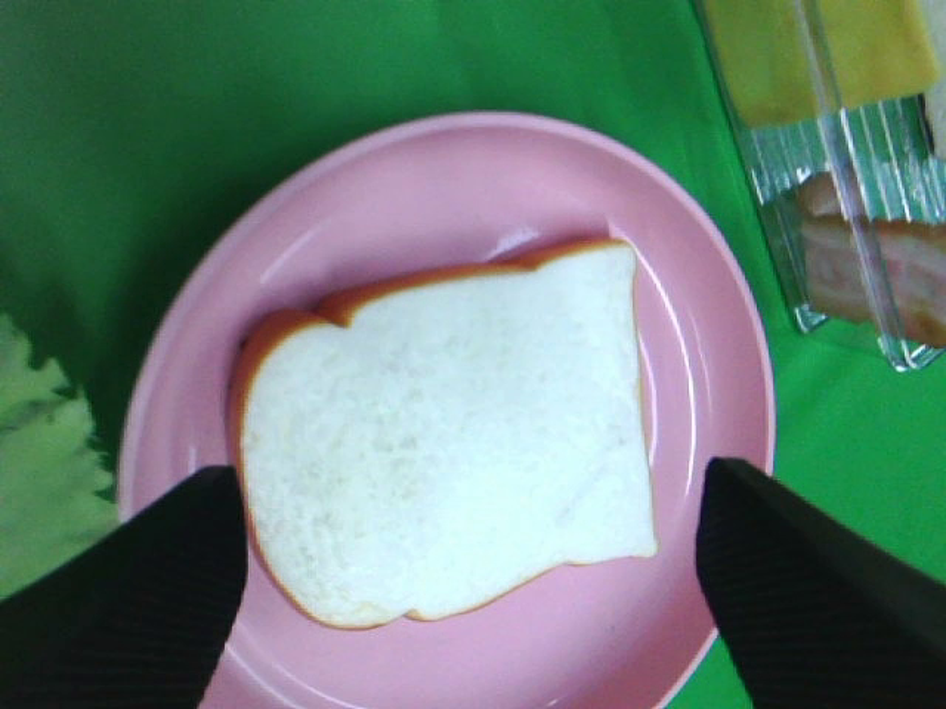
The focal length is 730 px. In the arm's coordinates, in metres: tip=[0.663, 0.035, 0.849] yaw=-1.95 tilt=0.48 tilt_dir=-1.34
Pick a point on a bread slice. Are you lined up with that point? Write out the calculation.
Bread slice: pixel (438, 432)
Where the gripper would land: (342, 410)
Error right in the image ≈ 0.027 m
Error up in the image ≈ -0.009 m
Image right, in the arm's axes = (cos(yaw), sin(yaw)) = (cos(-1.95), sin(-1.95)) = (-0.370, -0.929)
Image up, in the arm's axes = (-sin(yaw), cos(yaw)) = (0.929, -0.370)
Move = error right * image right + error up * image up = 0.027 * (-0.370, -0.929) + (-0.009) * (0.929, -0.370) = (-0.018, -0.022) m
Goal = tip + move = (0.663, 0.035) + (-0.018, -0.022) = (0.645, 0.013) m
Length of the move = sqrt((-0.018)^2 + (-0.022)^2) = 0.028 m
Lined up (within 0.02 m)? 0.028 >= 0.02, so no
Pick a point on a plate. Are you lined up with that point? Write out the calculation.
Plate: pixel (461, 188)
Where the gripper would land: (342, 410)
Error right in the image ≈ 0.039 m
Error up in the image ≈ 0.062 m
Image right, in the arm's axes = (cos(yaw), sin(yaw)) = (cos(-1.95), sin(-1.95)) = (-0.370, -0.929)
Image up, in the arm's axes = (-sin(yaw), cos(yaw)) = (0.929, -0.370)
Move = error right * image right + error up * image up = 0.039 * (-0.370, -0.929) + 0.062 * (0.929, -0.370) = (0.043, -0.059) m
Goal = tip + move = (0.663, 0.035) + (0.043, -0.059) = (0.706, -0.024) m
Length of the move = sqrt(0.043^2 + (-0.059)^2) = 0.073 m
Lined up (within 0.02 m)? 0.073 >= 0.02, so no
